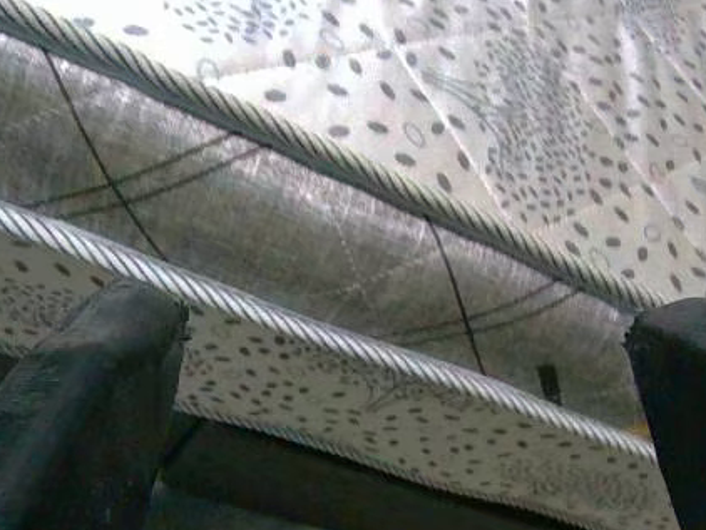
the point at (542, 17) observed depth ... 36.1 centimetres
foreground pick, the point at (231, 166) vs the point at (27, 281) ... the point at (231, 166)
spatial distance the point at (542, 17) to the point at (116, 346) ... 34.3 centimetres
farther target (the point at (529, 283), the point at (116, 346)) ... the point at (529, 283)
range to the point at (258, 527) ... 58.8 centimetres
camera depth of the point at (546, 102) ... 32.6 centimetres
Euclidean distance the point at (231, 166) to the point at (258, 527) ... 44.0 centimetres
